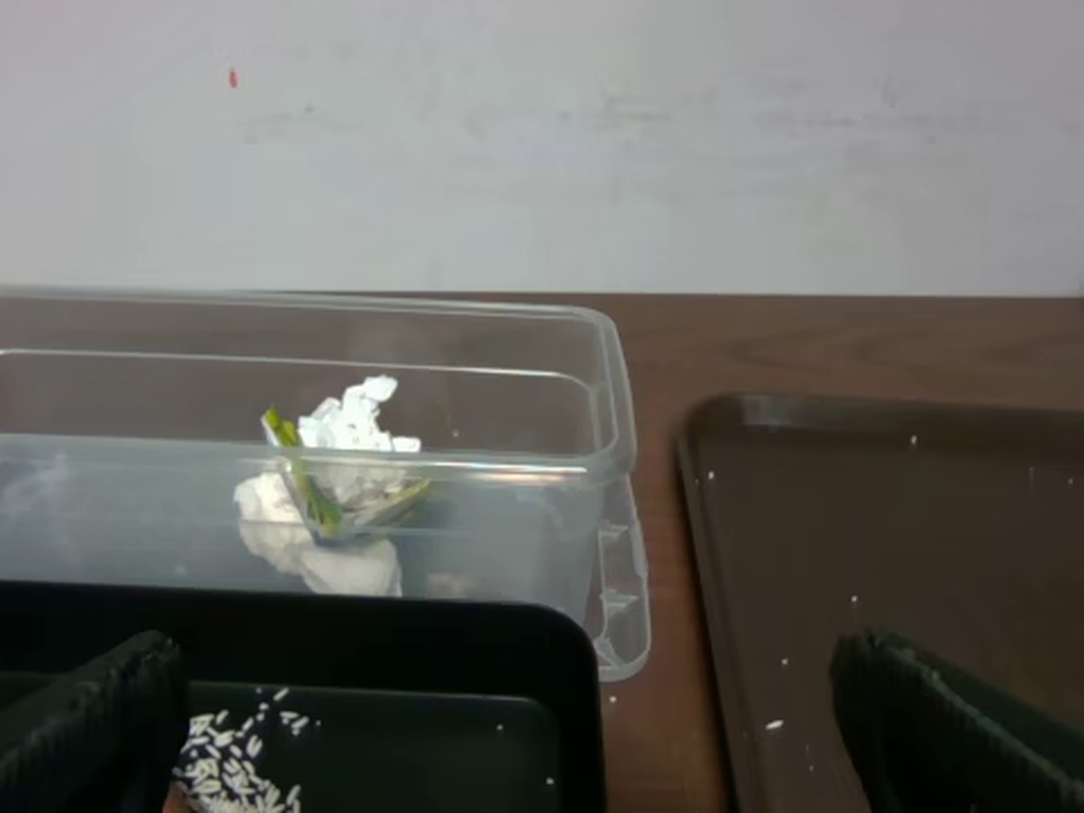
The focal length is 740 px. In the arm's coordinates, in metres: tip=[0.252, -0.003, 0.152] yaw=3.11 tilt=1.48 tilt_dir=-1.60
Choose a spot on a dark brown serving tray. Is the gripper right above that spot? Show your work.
Dark brown serving tray: pixel (1006, 531)
Where the gripper would land: below the image
Offset right in the image: about 0.253 m
Offset up in the image: about 0.215 m
Image right, in the arm's axes = (cos(yaw), sin(yaw)) = (cos(3.11), sin(3.11)) = (-1.000, 0.032)
Image up, in the arm's axes = (-sin(yaw), cos(yaw)) = (-0.032, -1.000)
Move = offset right * image right + offset up * image up = 0.253 * (-1.000, 0.032) + 0.215 * (-0.032, -1.000) = (-0.260, -0.207) m
Goal = tip + move = (0.252, -0.003) + (-0.260, -0.207) = (-0.008, -0.210) m
Distance to move = sqrt((-0.260)^2 + (-0.207)^2) = 0.332 m
Lined up (within 0.02 m)? 0.332 >= 0.02, so no
